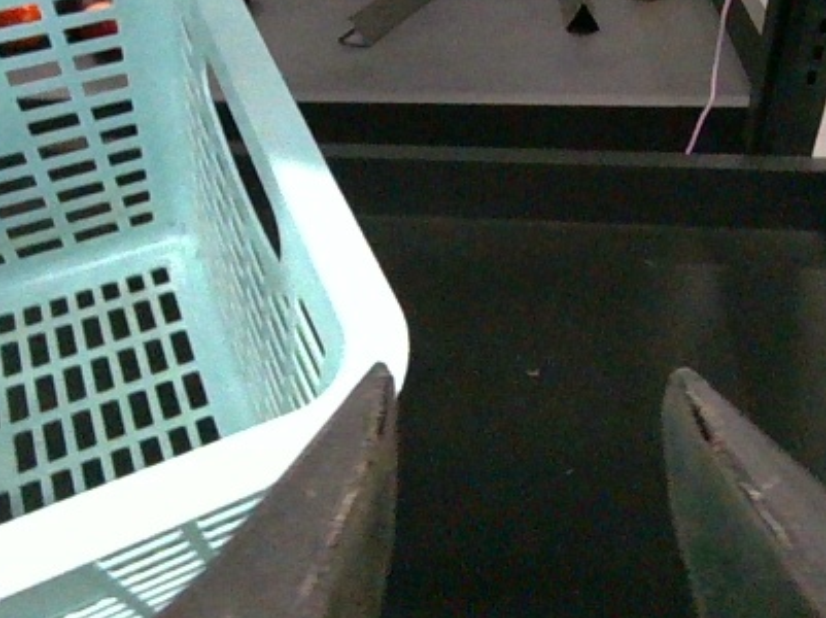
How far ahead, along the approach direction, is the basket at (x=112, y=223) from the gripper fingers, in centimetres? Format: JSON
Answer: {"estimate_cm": 31.3}
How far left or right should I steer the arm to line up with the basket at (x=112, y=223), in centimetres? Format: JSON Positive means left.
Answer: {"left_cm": 20.3}
